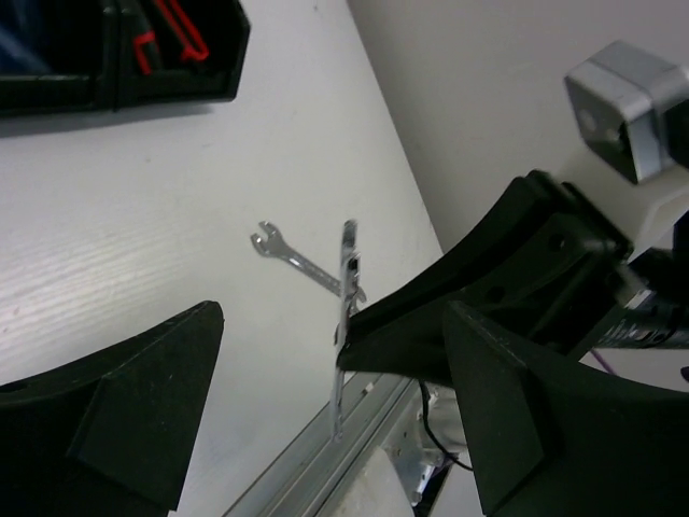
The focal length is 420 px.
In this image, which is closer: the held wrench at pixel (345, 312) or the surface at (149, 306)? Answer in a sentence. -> The nearer to the camera, of the held wrench at pixel (345, 312) and the surface at (149, 306), is the held wrench at pixel (345, 312).
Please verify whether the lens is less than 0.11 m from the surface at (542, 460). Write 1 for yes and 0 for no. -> 1
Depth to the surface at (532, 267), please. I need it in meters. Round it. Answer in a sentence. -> The surface at (532, 267) lies at roughly 0.17 m from the camera.
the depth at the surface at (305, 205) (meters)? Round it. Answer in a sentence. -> The surface at (305, 205) lies at roughly 0.47 m from the camera.
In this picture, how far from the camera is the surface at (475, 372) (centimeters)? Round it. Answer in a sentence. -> The distance from the camera to the surface at (475, 372) is 11 cm.
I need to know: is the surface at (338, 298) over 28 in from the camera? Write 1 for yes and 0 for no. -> 0
